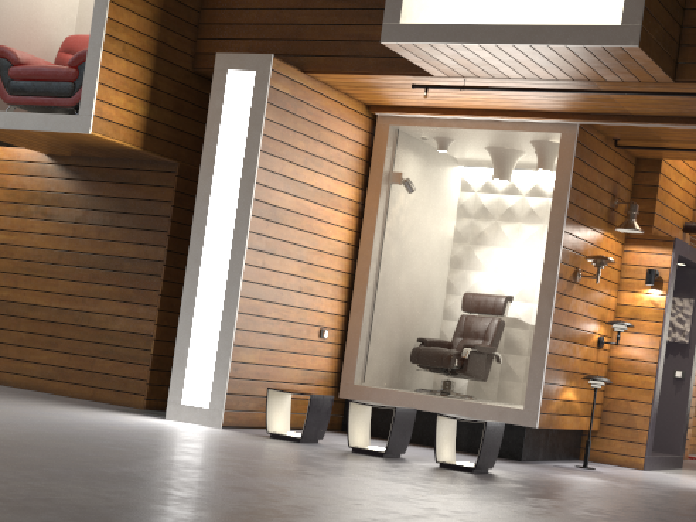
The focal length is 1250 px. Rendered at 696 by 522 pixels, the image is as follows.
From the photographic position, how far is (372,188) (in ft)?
39.0

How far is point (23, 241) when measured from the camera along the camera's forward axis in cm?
1224

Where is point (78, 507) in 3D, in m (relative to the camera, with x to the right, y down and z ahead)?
(-1.06, 0.97, 4.99)

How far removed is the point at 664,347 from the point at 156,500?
7716mm

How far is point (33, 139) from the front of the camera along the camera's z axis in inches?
446

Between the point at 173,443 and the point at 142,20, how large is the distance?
414 centimetres

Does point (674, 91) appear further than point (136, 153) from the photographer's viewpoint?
No

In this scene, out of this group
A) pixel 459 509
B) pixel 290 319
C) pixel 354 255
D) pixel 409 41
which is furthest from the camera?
pixel 354 255

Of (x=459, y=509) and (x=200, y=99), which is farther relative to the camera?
(x=200, y=99)

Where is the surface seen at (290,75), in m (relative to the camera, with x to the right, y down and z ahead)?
(-0.47, -1.54, 10.73)

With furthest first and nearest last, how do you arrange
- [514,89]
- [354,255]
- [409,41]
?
1. [354,255]
2. [514,89]
3. [409,41]

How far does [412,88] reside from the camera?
1045 cm

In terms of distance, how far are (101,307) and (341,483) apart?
5085 mm

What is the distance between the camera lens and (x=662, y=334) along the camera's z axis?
12.0 m

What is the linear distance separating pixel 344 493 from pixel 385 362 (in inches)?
218

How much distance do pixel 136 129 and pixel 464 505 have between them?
5380 millimetres

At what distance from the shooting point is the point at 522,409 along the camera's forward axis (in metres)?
10.8

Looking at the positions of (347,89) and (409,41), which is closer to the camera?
(409,41)

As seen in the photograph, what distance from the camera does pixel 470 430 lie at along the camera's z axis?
1126 cm

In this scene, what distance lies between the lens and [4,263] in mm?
12320

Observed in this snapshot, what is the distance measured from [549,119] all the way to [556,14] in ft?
2.91

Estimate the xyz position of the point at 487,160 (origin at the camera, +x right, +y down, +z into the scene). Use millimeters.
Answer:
(1443, -1034, 12965)

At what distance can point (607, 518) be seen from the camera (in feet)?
23.2
